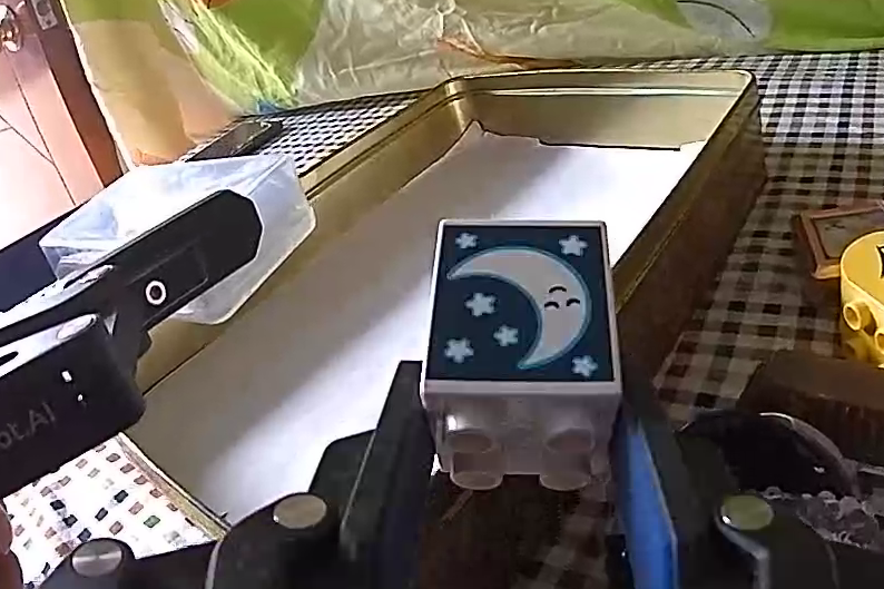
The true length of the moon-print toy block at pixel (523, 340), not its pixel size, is 1.8 inches.
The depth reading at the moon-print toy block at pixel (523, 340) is 4.2 inches.
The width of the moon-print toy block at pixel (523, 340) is 1.2 inches.
